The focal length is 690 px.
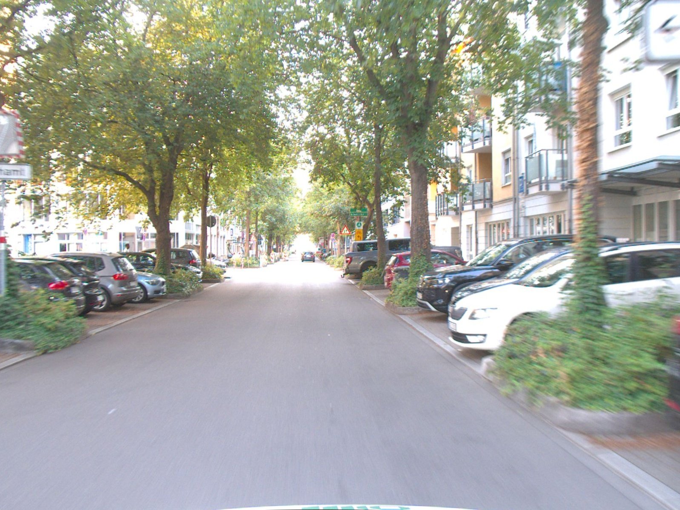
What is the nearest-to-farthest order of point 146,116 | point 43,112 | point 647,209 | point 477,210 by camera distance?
point 43,112, point 146,116, point 647,209, point 477,210

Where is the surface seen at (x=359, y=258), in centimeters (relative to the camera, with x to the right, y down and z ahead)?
(94, 14, 3284)

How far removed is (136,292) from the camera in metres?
19.4

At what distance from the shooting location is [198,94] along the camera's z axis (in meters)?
19.8

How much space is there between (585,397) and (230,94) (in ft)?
53.0

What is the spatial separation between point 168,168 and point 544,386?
19249 mm

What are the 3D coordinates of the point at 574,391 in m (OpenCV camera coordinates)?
(2.10, 1.16, 6.21)

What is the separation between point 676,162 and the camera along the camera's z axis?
16.1 metres

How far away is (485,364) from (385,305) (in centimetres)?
1080

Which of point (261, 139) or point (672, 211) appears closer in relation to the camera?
point (672, 211)

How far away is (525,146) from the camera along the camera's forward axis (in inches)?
1115

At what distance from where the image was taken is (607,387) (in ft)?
20.4

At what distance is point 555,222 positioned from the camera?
25.2m

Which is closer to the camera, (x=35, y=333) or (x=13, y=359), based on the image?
(x=13, y=359)

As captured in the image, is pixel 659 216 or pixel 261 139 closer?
pixel 659 216

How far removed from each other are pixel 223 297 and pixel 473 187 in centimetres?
1559

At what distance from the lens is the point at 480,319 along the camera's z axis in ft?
32.3

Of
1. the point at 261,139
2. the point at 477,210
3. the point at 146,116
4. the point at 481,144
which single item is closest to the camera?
the point at 146,116

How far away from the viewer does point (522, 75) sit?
1031cm

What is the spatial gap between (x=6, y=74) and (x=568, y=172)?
17.7 metres

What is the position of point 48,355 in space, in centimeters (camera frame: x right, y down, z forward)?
(-463, 152, 1078)

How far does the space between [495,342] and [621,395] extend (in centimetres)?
367

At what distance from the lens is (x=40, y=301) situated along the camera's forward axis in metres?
12.0
